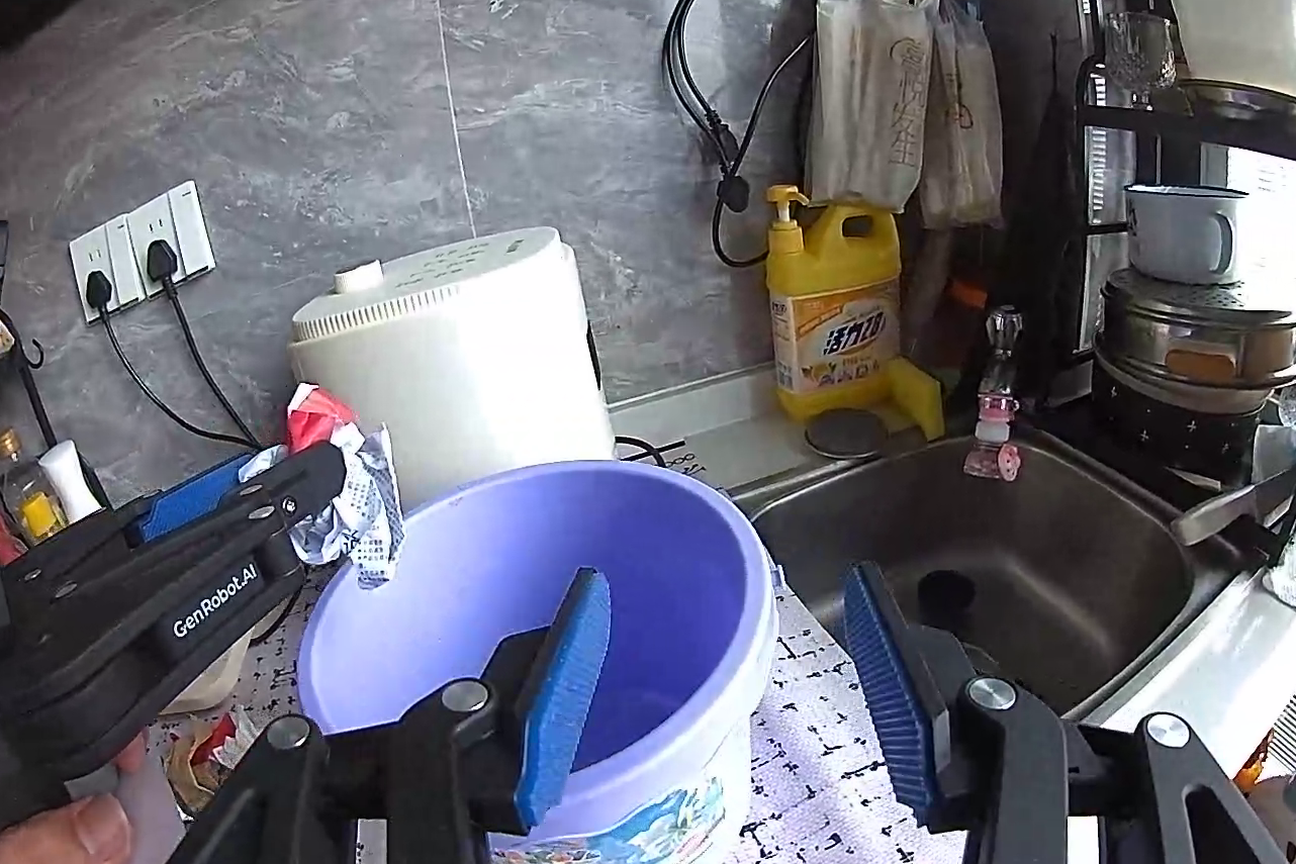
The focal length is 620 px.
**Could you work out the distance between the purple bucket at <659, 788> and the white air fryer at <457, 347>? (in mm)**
262 mm

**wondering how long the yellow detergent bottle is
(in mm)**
210 mm

